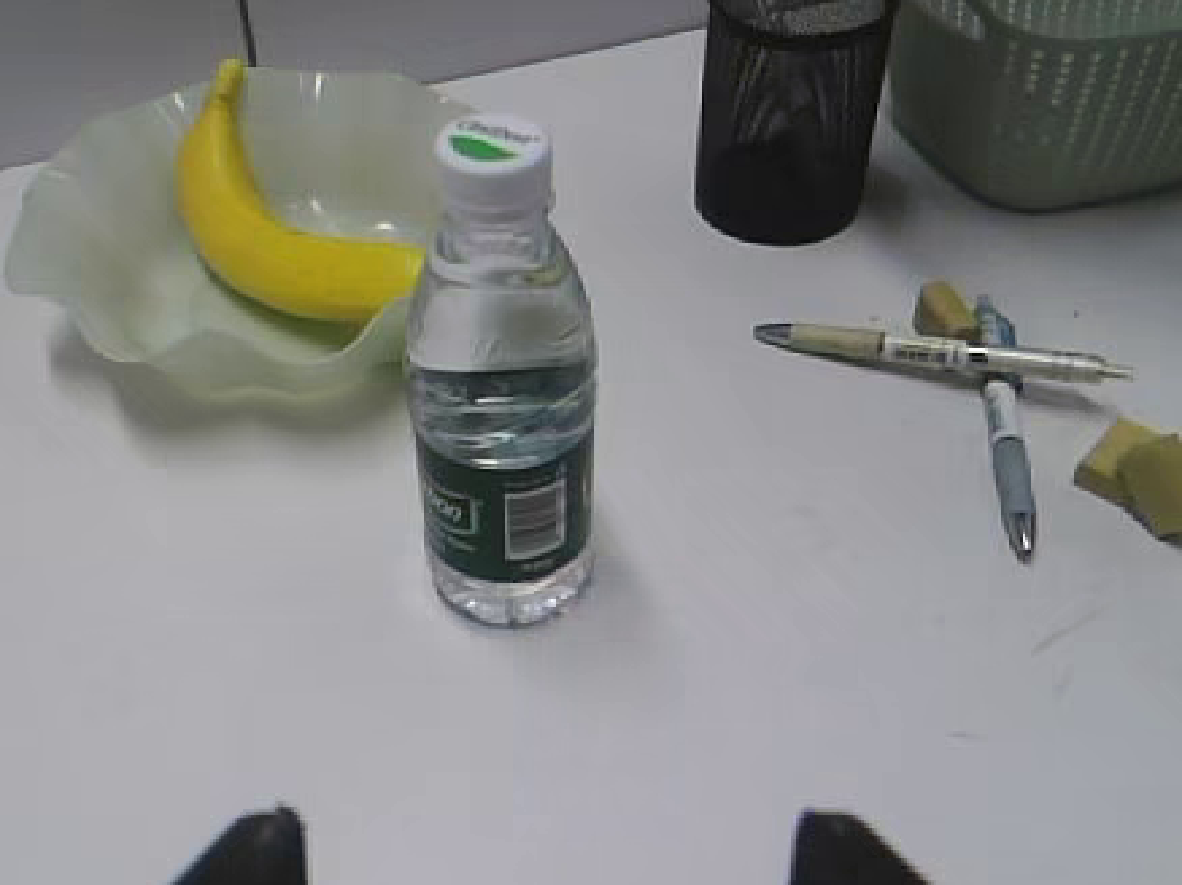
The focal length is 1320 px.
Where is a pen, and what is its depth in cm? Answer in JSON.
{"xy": [851, 344], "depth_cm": 53.7}
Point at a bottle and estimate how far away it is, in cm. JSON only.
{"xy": [497, 330], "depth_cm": 36.9}
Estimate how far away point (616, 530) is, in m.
0.482
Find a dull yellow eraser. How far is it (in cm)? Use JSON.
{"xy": [1169, 492], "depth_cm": 45.9}
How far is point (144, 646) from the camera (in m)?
0.452
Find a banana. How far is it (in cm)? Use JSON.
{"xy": [317, 276], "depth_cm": 53.7}
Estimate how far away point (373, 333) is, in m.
0.494
